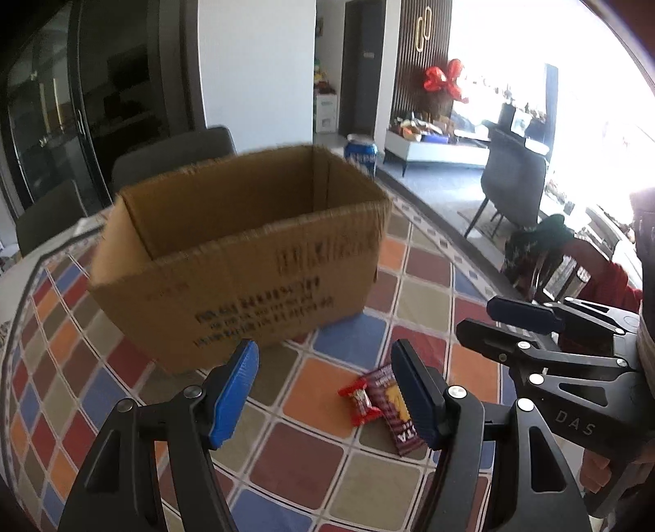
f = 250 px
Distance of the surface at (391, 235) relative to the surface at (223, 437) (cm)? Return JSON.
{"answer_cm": 37.2}
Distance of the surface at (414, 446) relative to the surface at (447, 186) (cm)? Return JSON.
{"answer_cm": 251.8}
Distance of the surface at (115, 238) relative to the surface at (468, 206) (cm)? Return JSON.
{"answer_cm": 238.7}
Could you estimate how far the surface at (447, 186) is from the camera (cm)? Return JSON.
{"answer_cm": 216.2}
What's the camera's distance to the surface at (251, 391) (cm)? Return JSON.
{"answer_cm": 22.0}
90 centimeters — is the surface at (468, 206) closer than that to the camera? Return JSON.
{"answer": false}
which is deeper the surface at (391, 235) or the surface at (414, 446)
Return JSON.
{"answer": "surface at (391, 235)"}
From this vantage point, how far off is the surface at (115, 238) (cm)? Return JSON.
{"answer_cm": 16.5}
